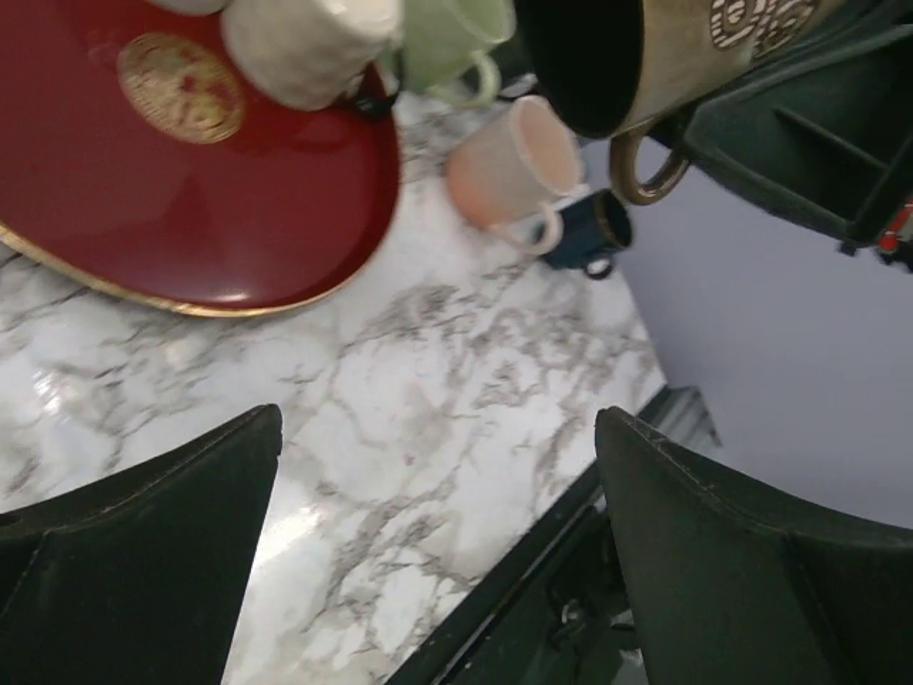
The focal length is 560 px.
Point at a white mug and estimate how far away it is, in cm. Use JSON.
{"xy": [518, 164], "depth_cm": 43.7}
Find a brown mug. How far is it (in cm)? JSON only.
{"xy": [671, 50], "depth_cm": 13.1}
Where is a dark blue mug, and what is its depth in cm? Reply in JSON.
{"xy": [597, 221], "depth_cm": 52.2}
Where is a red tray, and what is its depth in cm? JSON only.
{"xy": [160, 184], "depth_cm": 31.4}
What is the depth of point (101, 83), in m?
0.305
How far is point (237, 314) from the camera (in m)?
0.306
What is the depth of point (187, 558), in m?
0.100
